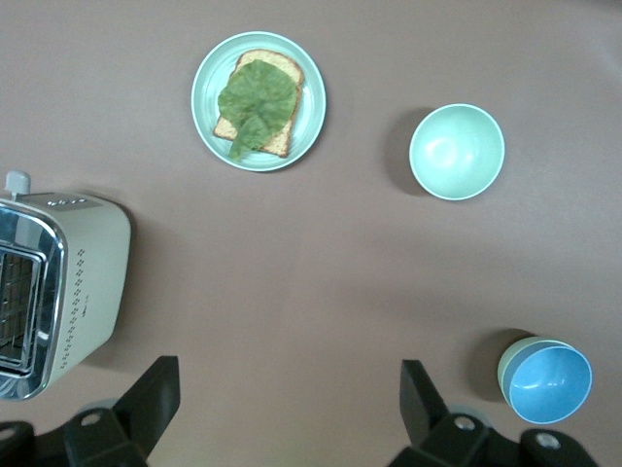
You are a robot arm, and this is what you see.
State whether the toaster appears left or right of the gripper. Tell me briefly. Left, that's it.
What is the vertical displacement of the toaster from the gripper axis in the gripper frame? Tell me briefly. The toaster is 34 mm up.
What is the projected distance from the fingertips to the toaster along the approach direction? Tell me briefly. 283 mm forward.
